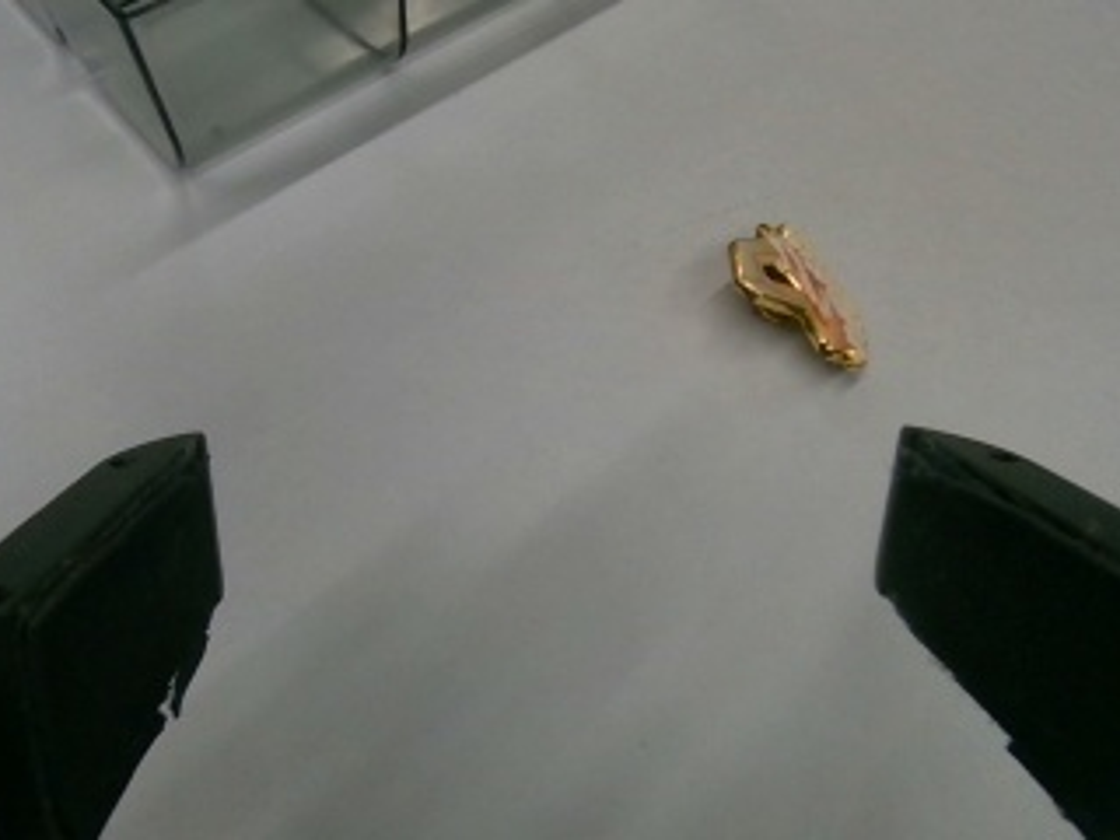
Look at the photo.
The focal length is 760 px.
the tiny brass-coloured pin depth value = 0.156 meters.
